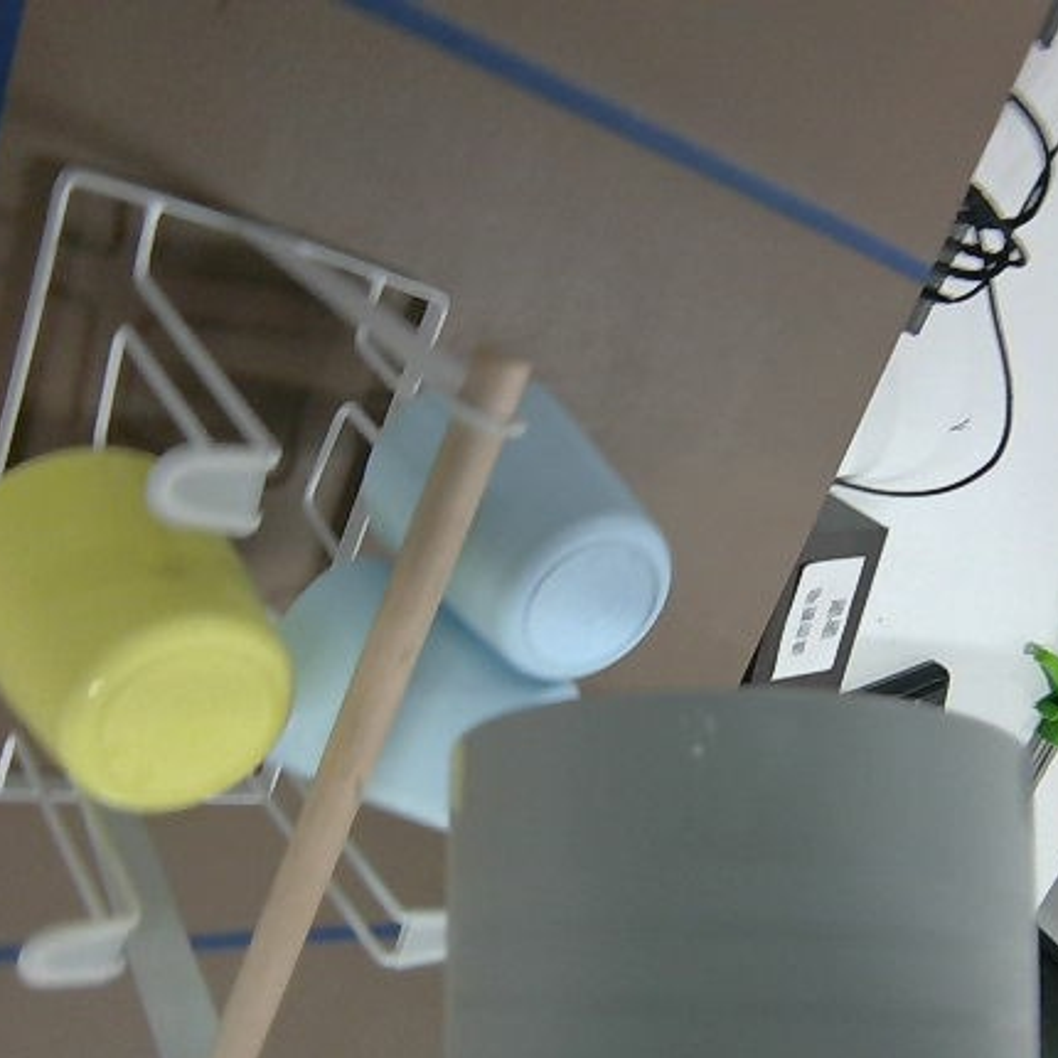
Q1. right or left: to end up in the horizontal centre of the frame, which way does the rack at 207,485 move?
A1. right

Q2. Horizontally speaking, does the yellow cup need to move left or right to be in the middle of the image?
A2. right

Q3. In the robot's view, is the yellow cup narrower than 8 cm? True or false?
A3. true

